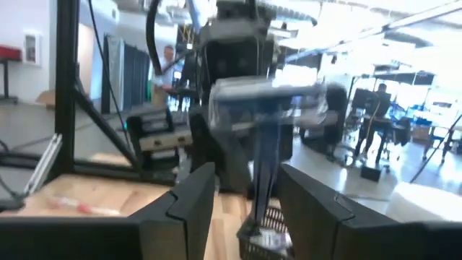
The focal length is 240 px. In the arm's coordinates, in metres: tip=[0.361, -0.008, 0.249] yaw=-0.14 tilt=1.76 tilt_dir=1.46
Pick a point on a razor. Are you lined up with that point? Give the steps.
Razor: at (268, 137)
Where the gripper would land if lowered vertically: (251, 171)
Gap right in the image ≈ 0.004 m
Gap up in the image ≈ -0.006 m (measured in the arm's xy plane; from this camera angle, the point appears above the landing spot)
Image right, in the arm's axes = (cos(yaw), sin(yaw)) = (cos(-0.14), sin(-0.14)) = (0.990, -0.140)
Image up, in the arm's axes = (-sin(yaw), cos(yaw)) = (0.140, 0.990)
Move = gap right × image right + gap up × image up = 0.004 × (0.990, -0.140) + (-0.006) × (0.140, 0.990) = (0.003, -0.006) m
New position = tip + move = (0.361, -0.008) + (0.003, -0.006) = (0.364, -0.014) m
Distance to move = √(0.003² + (-0.006)²) = 0.007 m
Lined up (within 0.02 m)? 0.007 < 0.02, so yes
